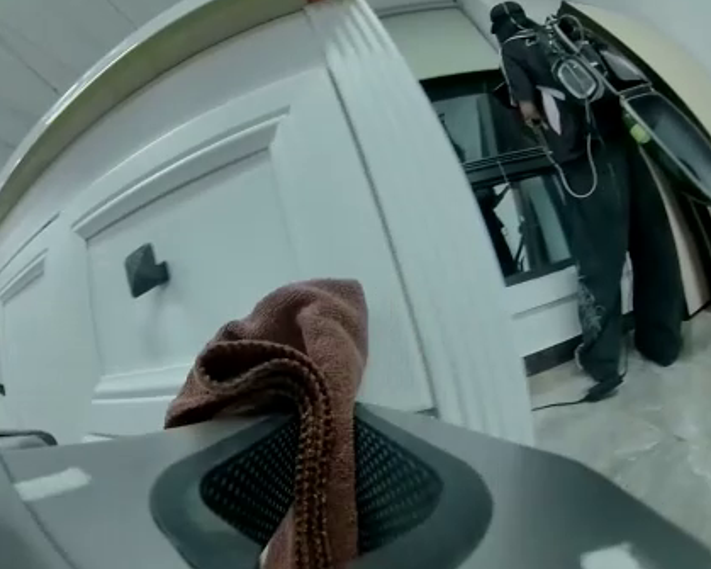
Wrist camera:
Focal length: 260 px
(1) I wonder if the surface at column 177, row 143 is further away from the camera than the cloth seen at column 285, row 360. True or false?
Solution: True
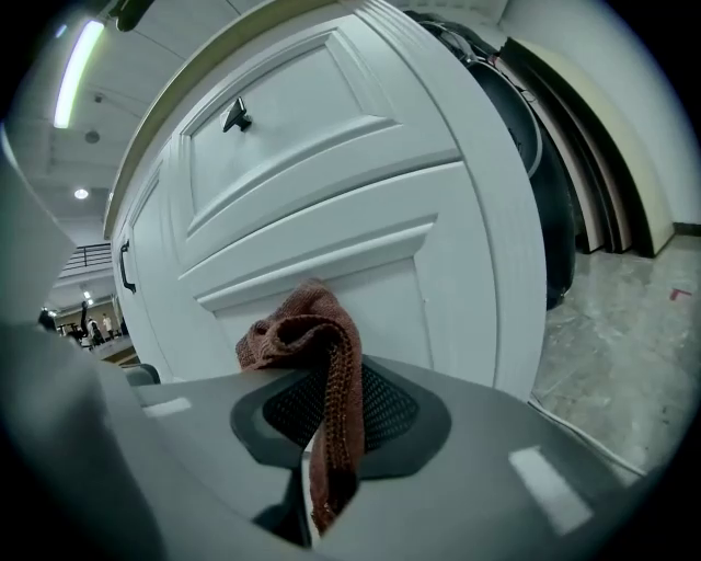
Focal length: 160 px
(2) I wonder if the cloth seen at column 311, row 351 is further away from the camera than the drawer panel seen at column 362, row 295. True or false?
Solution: False
